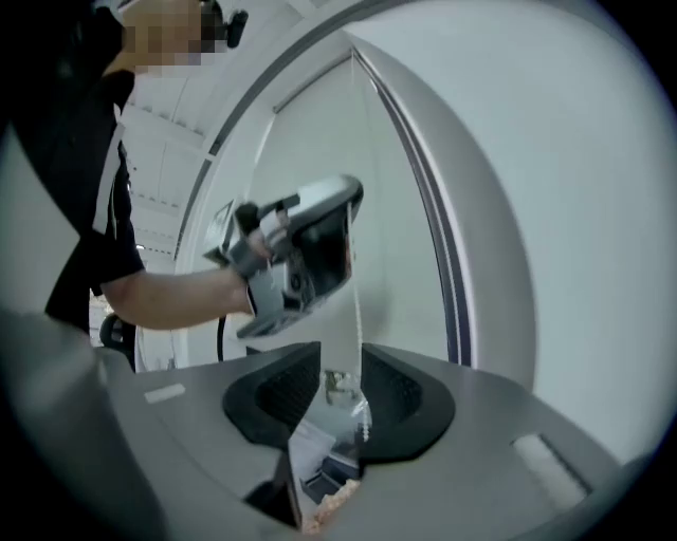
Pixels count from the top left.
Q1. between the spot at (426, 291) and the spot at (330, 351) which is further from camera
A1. The spot at (330, 351)

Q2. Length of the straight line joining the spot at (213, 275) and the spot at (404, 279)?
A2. Roughly 0.327m

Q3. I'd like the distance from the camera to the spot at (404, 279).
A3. Roughly 0.323m

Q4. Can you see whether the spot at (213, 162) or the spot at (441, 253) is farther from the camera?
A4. The spot at (213, 162)

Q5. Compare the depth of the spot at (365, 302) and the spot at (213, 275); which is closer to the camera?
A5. The spot at (213, 275)

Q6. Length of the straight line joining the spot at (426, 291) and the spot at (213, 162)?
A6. Roughly 2.298m

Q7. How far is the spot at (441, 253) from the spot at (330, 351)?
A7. Roughly 0.348m

